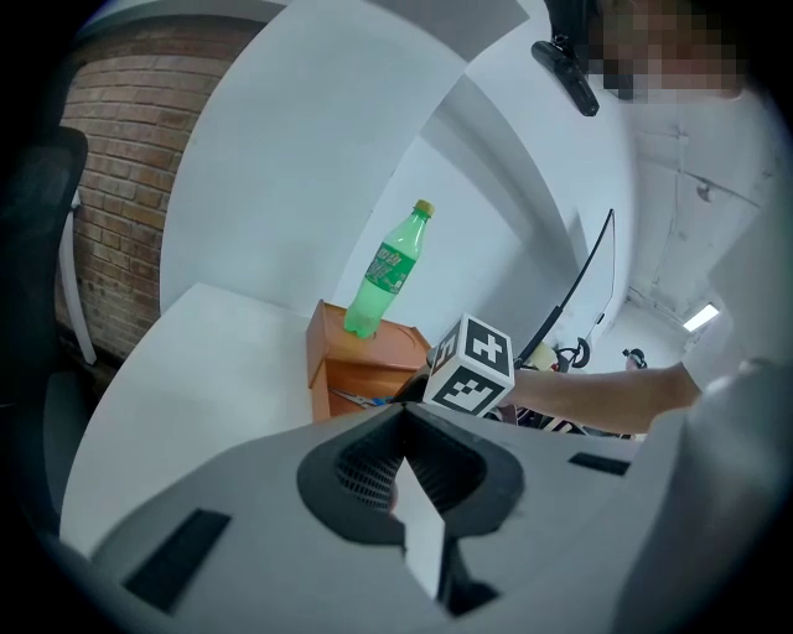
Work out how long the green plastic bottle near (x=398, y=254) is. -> around 9.1 in
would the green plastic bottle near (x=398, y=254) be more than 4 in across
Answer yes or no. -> no
